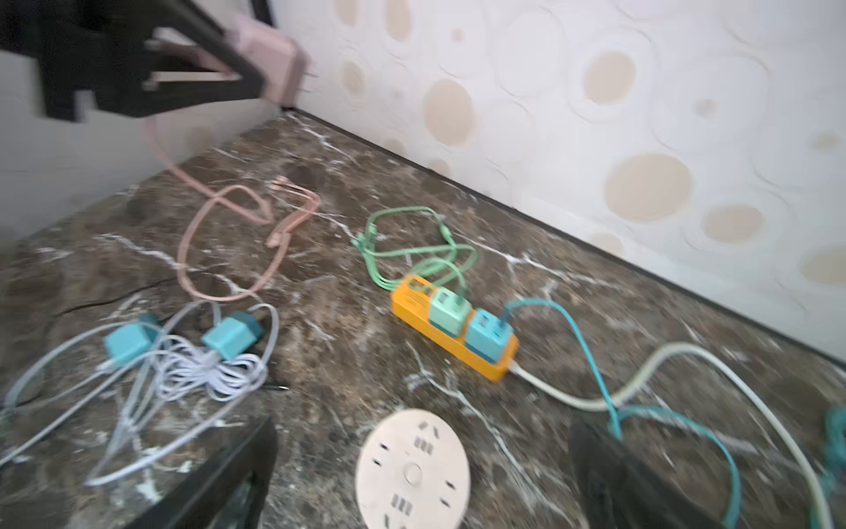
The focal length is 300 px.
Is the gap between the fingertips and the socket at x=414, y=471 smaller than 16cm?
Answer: No
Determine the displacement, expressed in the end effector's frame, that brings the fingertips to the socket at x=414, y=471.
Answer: 0.5cm to the left / 18.9cm down / 9.5cm forward
